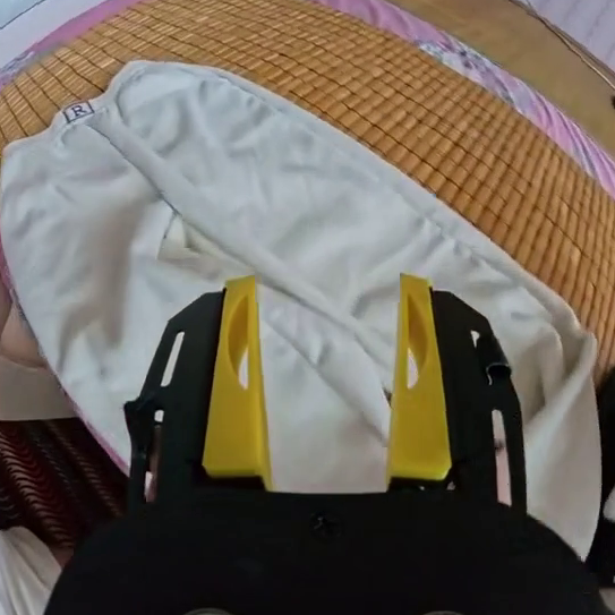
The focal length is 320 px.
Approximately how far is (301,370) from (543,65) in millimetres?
1072

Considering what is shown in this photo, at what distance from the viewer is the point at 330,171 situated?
0.379 m

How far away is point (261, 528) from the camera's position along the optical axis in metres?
0.048

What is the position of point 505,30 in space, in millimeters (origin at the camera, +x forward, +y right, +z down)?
(643, 631, -876)

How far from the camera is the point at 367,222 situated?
36.7 cm

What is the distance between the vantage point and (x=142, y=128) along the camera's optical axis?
1.207ft

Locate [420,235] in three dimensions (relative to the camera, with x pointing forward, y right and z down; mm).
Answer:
(370, 140, -88)

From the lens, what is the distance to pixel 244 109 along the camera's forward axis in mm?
395

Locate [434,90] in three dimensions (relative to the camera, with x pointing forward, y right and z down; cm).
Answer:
(48.1, 23.7, -40.6)

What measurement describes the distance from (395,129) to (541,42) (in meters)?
0.950

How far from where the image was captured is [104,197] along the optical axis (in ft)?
1.087

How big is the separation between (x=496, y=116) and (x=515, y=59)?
37.4 centimetres

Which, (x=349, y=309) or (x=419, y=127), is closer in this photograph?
(x=349, y=309)

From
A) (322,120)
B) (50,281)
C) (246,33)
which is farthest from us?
(246,33)

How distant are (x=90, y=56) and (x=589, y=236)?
1.059 meters

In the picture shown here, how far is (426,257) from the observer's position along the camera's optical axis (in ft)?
1.190

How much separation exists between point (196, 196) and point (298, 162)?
0.135 meters

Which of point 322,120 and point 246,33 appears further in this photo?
point 246,33

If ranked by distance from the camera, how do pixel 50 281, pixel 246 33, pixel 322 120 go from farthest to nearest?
1. pixel 246 33
2. pixel 322 120
3. pixel 50 281

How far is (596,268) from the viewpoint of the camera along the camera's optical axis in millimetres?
394

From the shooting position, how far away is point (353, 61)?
0.482 m

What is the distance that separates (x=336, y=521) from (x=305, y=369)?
0.263 meters

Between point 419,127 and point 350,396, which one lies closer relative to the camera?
point 350,396
